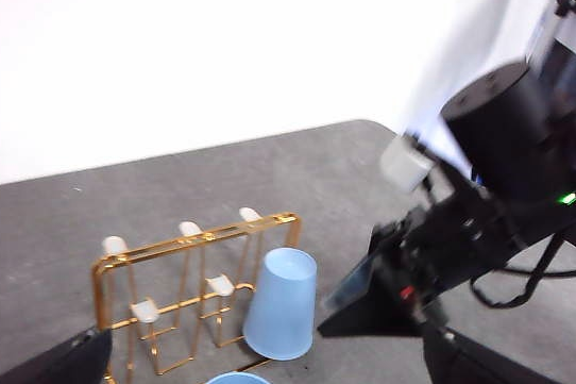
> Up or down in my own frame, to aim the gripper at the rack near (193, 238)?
down
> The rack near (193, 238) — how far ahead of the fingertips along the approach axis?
35.3 cm
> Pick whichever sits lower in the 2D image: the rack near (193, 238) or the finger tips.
the finger tips
